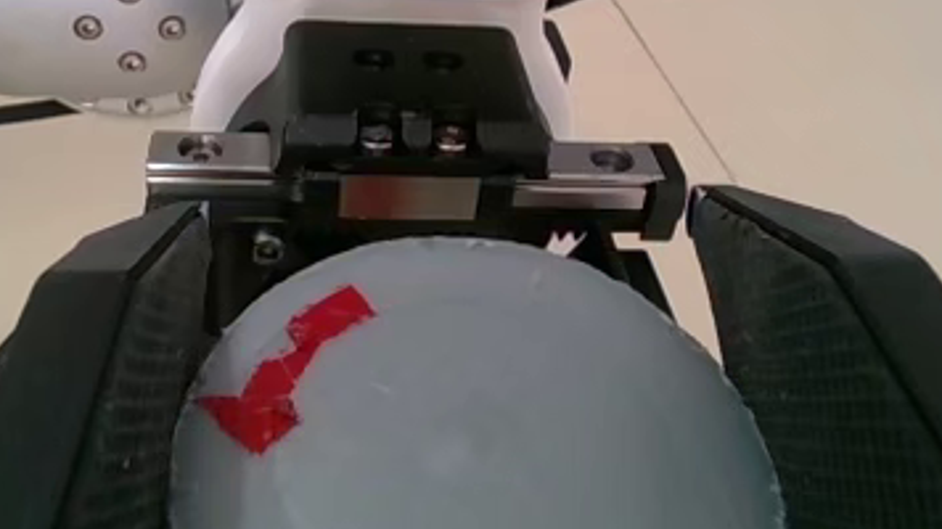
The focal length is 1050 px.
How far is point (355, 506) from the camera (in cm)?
7.4
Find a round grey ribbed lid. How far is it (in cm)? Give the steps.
Position in the image: (480, 519)
Edges: (173, 503), (779, 503)
Span in the image = 779 − 173 = 606 px
Physical span ≈ 4.5 cm
Depth = focal length × physical span / span in the image = 1050 × 4.5 / 606 = 7.8 cm
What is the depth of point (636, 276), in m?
0.15
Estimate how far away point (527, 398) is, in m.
0.08
